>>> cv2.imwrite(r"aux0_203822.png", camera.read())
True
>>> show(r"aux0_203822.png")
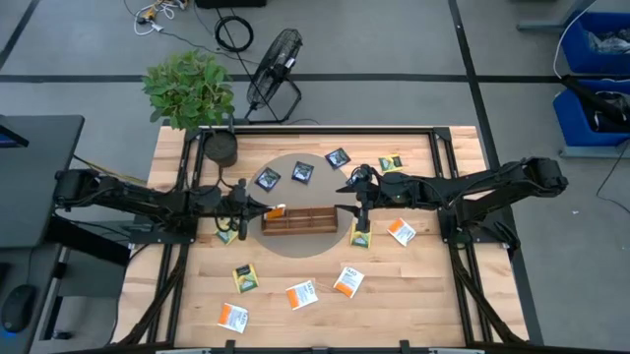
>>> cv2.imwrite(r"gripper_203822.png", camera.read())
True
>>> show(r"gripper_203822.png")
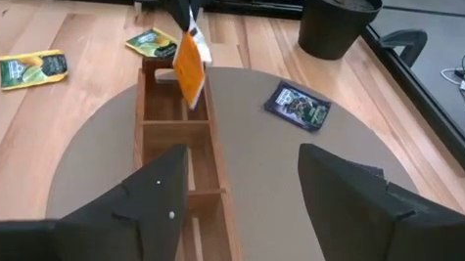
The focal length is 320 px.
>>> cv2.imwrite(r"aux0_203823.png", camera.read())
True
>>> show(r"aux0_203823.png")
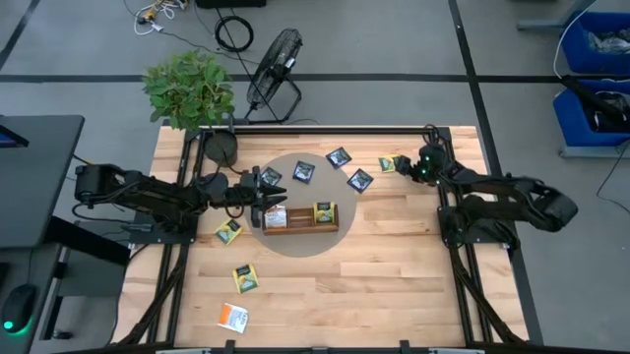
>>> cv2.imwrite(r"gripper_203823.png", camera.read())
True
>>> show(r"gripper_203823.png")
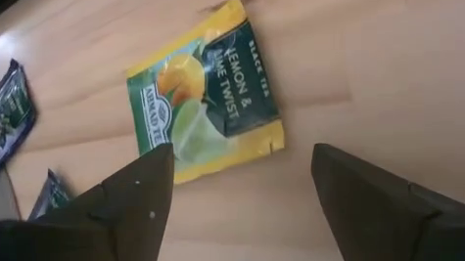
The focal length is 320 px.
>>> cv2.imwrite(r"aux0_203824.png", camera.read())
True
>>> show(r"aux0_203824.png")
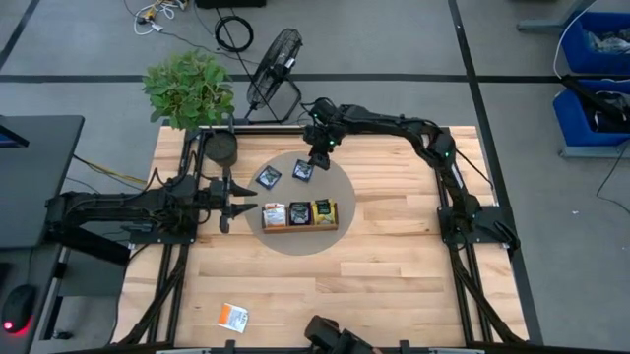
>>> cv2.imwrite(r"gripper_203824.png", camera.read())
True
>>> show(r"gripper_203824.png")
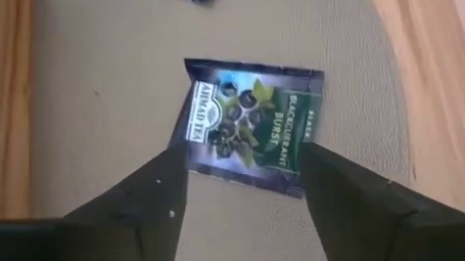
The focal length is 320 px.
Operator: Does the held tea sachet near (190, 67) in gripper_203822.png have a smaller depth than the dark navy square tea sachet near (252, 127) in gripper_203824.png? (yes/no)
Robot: no
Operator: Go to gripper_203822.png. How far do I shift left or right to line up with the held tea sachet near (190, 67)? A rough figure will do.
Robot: 4cm to the left
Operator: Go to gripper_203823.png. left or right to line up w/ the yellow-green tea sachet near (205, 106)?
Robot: left
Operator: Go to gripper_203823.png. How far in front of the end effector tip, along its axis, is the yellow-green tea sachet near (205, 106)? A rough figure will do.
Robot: 3cm
